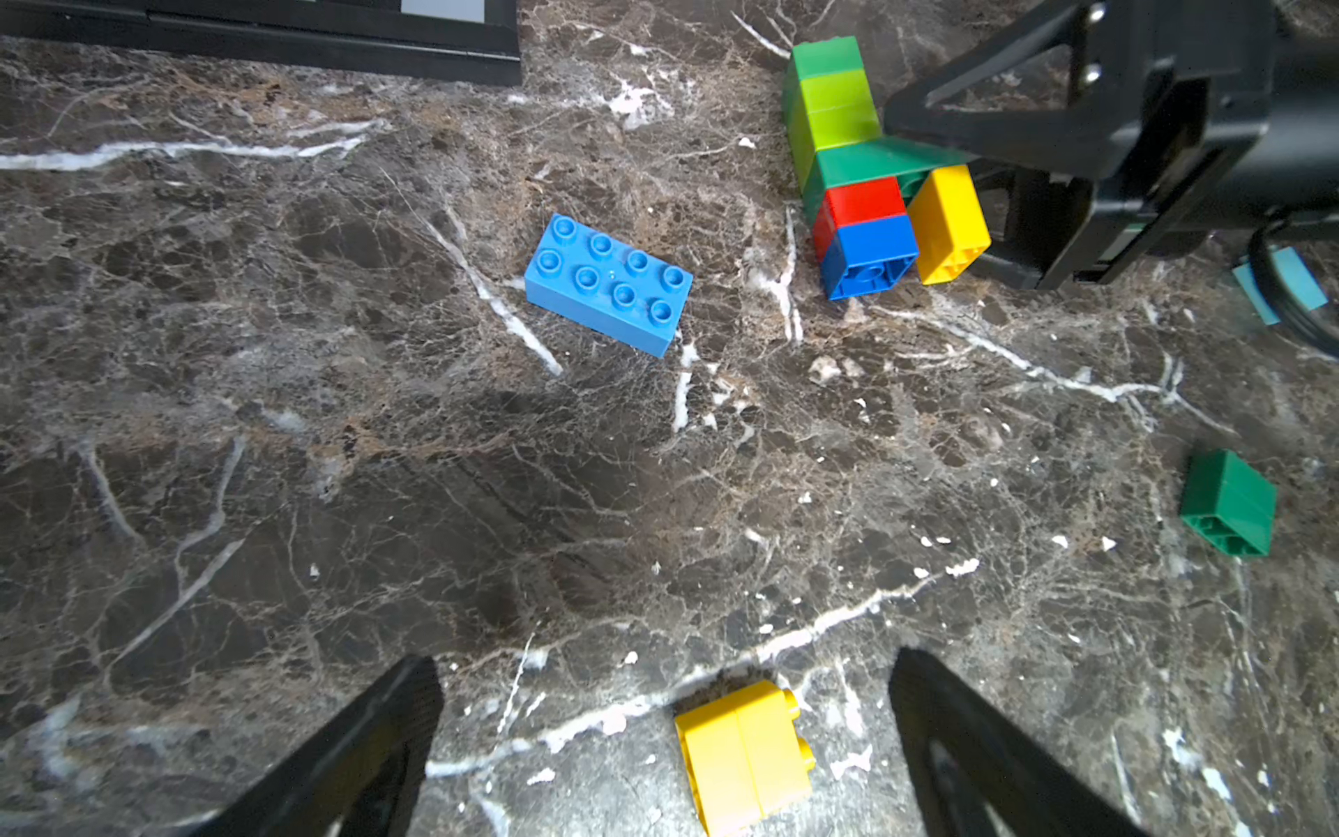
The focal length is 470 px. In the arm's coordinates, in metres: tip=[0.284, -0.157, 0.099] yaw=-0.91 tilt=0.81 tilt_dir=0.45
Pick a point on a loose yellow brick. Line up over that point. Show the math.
Loose yellow brick: pixel (742, 755)
Spot straight below the gripper: (608, 625)
Offset right in the picture ≈ 0.045 m
Offset up in the picture ≈ -0.038 m
Picture right, in the arm's axes = (cos(yaw), sin(yaw)) = (cos(-0.91), sin(-0.91)) = (0.614, -0.790)
Picture up, in the arm's axes = (-sin(yaw), cos(yaw)) = (0.790, 0.614)
Move = offset right × picture right + offset up × picture up = 0.045 × (0.614, -0.790) + (-0.038) × (0.790, 0.614) = (-0.002, -0.059) m
New position = tip + move = (0.284, -0.157) + (-0.002, -0.059) = (0.282, -0.216) m
Distance to move = √((-0.002)² + (-0.059)²) = 0.059 m
Lined up before moving (within 0.02 m)? 0.059 ≥ 0.02, so no
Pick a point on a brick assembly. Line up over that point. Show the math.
Brick assembly: pixel (840, 123)
Spot straight below the gripper: (608, 625)
Offset right in the picture ≈ 0.101 m
Offset up in the picture ≈ 0.209 m
Picture right, in the arm's axes = (cos(yaw), sin(yaw)) = (cos(-0.91), sin(-0.91)) = (0.614, -0.790)
Picture up, in the arm's axes = (-sin(yaw), cos(yaw)) = (0.790, 0.614)
Move = offset right × picture right + offset up × picture up = 0.101 × (0.614, -0.790) + 0.209 × (0.790, 0.614) = (0.227, 0.049) m
New position = tip + move = (0.284, -0.157) + (0.227, 0.049) = (0.511, -0.108) m
Distance to move = √(0.227² + 0.049²) = 0.232 m
Lined up before moving (within 0.02 m)? 0.232 ≥ 0.02, so no
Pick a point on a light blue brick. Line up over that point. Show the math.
Light blue brick: pixel (608, 282)
Spot straight below the gripper: (608, 625)
Offset right in the picture ≈ -0.006 m
Offset up in the picture ≈ 0.123 m
Picture right, in the arm's axes = (cos(yaw), sin(yaw)) = (cos(-0.91), sin(-0.91)) = (0.614, -0.790)
Picture up, in the arm's axes = (-sin(yaw), cos(yaw)) = (0.790, 0.614)
Move = offset right × picture right + offset up × picture up = -0.006 × (0.614, -0.790) + 0.123 × (0.790, 0.614) = (0.093, 0.080) m
New position = tip + move = (0.284, -0.157) + (0.093, 0.080) = (0.377, -0.077) m
Distance to move = √(0.093² + 0.080²) = 0.123 m
Lined up before moving (within 0.02 m)? 0.123 ≥ 0.02, so no
